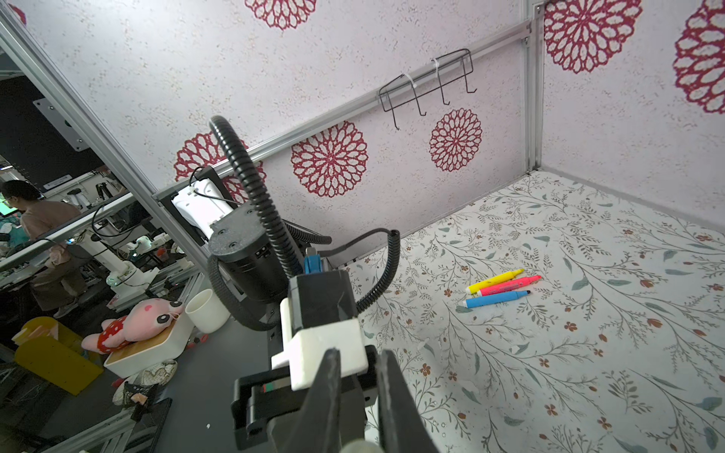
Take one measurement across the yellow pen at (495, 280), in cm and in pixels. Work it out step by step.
True span ≈ 12.0 cm
Edges: (469, 291), (524, 269)
Apparent span = √((524 - 469)² + (291 - 269)²) = 59 px
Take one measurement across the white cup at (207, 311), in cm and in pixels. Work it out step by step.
True span ≈ 11.6 cm
Edges: (195, 295), (219, 328)
Apparent span = √((219 - 195)² + (328 - 295)²) = 41 px
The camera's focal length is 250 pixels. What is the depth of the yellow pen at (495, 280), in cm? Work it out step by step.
Depth = focal length · true span / apparent span = 250 · 12.0 / 59 = 50.8 cm
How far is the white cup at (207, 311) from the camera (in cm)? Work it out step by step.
Depth = focal length · true span / apparent span = 250 · 11.6 / 41 = 70.7 cm
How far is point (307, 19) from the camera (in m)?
0.54
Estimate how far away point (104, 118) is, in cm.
53.3
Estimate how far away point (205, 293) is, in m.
0.74
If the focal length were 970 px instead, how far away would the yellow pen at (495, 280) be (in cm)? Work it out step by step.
Depth = focal length · true span / apparent span = 970 · 12.0 / 59 = 197.3 cm
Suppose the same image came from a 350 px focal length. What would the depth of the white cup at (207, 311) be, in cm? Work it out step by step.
Depth = focal length · true span / apparent span = 350 · 11.6 / 41 = 99.0 cm
